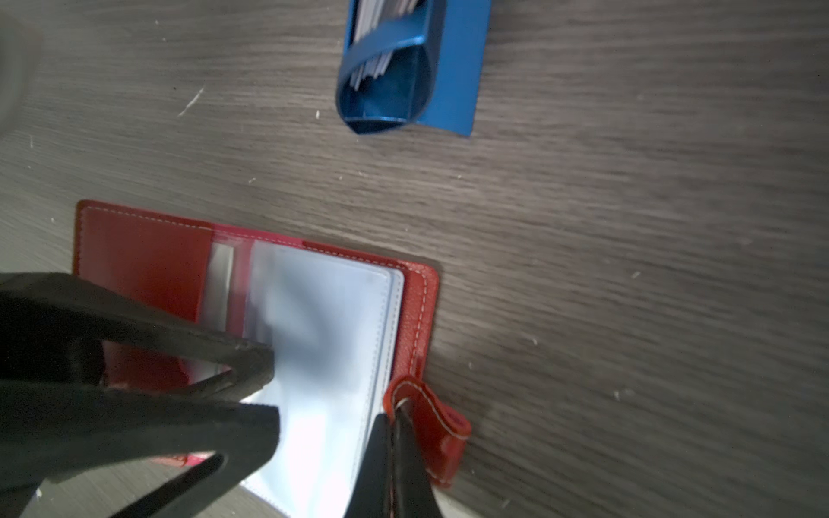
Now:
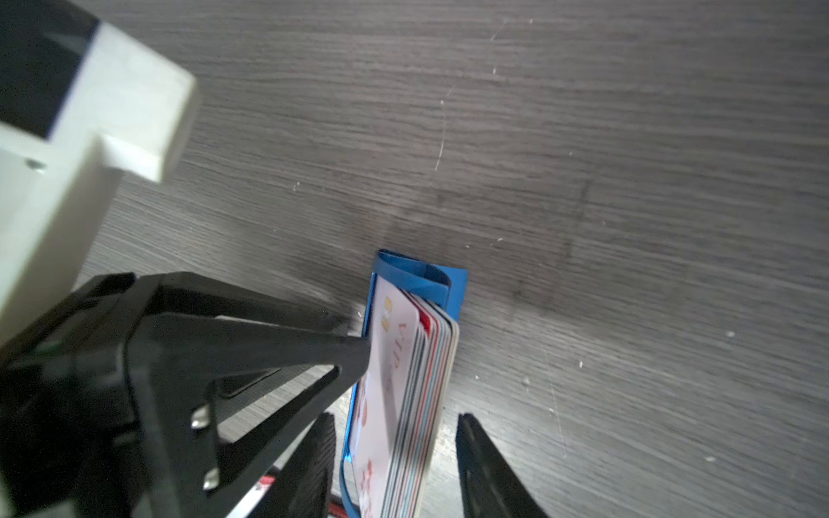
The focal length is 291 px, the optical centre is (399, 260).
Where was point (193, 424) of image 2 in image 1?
moved
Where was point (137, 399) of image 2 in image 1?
moved
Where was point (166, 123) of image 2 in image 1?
out of view
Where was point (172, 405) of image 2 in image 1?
moved
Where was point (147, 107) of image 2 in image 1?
out of view
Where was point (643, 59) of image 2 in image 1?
out of view
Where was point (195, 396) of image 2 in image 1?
moved
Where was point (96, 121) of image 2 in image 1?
out of view
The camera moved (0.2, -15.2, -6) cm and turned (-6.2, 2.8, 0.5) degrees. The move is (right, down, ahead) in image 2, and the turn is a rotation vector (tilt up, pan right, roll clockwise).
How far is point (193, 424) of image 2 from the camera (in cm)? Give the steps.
In image 1: it moved, so can't triangulate
Depth: about 7.9 cm
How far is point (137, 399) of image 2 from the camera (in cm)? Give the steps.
In image 1: it moved, so can't triangulate
Depth: about 7.2 cm
